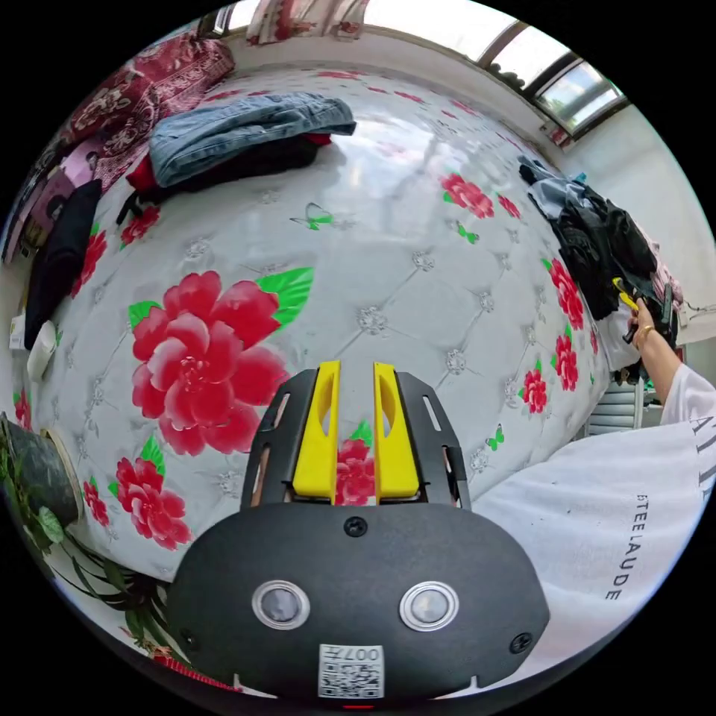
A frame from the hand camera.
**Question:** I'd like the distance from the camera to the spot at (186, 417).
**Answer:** About 6.9 in from the camera.

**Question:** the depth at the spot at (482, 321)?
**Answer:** Depth: 10.8 in.

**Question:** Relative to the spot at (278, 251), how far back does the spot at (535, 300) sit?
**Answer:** About 4.1 in further away.

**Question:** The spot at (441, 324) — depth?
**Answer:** Estimated at 10.1 in.

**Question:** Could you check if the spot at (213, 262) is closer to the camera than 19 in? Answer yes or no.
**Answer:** Yes.

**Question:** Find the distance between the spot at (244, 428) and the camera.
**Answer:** 7.5 in from the camera.

